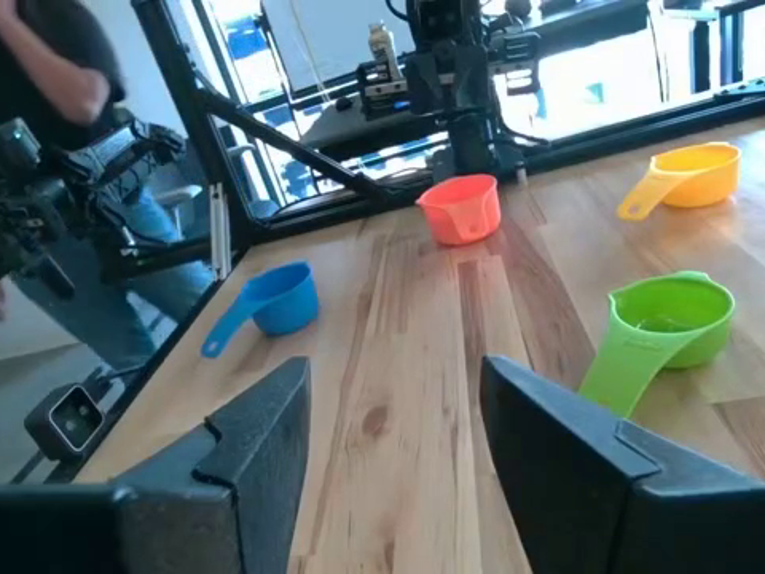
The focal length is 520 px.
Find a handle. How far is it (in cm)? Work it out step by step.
Position in the image: (655, 185)
Endpoints: (622, 217), (667, 174)
Span in the image = sqrt((667 - 622)^2 + (217 - 174)^2) = 62 px
Real span ≈ 5.8 cm
Depth = focal length * real span / span in the image = 520 * 5.8 / 62 = 48.6 cm
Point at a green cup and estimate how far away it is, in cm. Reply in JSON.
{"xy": [670, 318], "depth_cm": 34.0}
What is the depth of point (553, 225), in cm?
54.5
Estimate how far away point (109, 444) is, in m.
0.439
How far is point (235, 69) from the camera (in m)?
3.332
